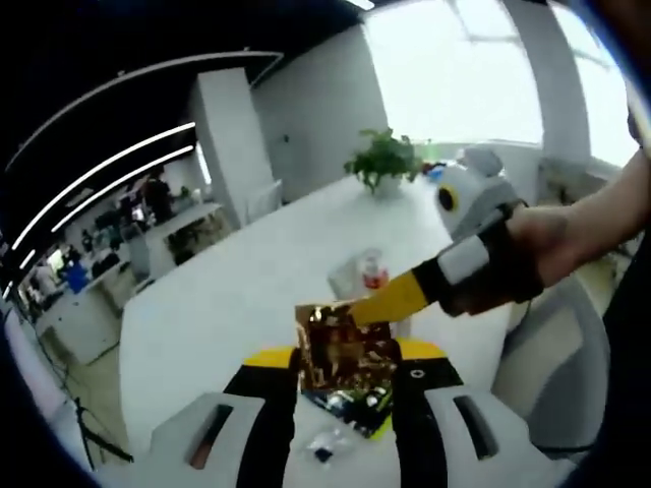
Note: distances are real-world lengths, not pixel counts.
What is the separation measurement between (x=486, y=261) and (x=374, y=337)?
85 mm

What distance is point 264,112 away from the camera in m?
3.19

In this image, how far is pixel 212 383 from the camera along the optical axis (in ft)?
1.03

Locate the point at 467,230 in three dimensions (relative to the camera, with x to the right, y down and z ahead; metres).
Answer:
(0.124, -0.011, 0.168)

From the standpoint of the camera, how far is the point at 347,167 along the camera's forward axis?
1.04 meters

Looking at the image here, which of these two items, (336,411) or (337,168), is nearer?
(336,411)

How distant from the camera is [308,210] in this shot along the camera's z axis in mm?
1109

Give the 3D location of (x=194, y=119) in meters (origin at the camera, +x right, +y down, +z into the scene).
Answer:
(-1.960, -1.782, 2.292)

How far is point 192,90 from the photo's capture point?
2.01 m

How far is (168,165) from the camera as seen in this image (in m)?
3.64

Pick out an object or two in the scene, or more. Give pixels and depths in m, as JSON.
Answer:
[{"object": "worktop", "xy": [234, 305], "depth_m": 0.538}]

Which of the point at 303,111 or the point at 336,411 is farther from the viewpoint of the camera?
the point at 303,111

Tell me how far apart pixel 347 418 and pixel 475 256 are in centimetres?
28.0

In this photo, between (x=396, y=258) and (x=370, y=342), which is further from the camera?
(x=396, y=258)

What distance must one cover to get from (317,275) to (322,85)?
2.86 meters

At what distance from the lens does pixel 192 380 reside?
32.0 cm

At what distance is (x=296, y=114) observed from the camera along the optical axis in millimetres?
2866

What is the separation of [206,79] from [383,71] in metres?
2.23
